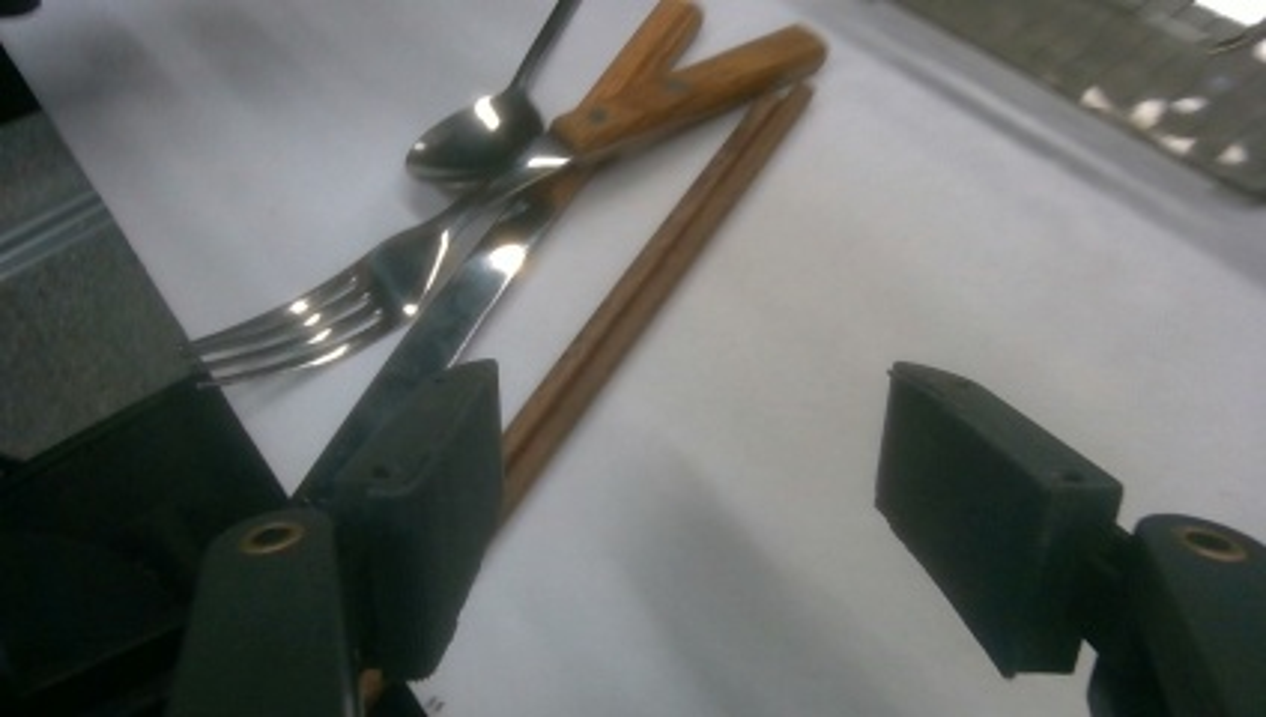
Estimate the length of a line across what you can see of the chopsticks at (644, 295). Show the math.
Actual span ≈ 1.2 cm
Edge pixels: (621, 278), (660, 306)
Span in the image = √((660 − 621)² + (306 − 278)²) = 48 px
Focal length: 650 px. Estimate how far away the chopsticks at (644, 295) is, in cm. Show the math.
Depth = focal length × actual span / span in the image = 650 × 1.2 / 48 = 16.2 cm
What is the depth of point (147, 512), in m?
0.242
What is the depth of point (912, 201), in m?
0.185
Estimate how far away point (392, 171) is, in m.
0.191
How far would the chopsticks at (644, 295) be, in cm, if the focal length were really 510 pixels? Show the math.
Depth = focal length × actual span / span in the image = 510 × 1.2 / 48 = 12.8 cm
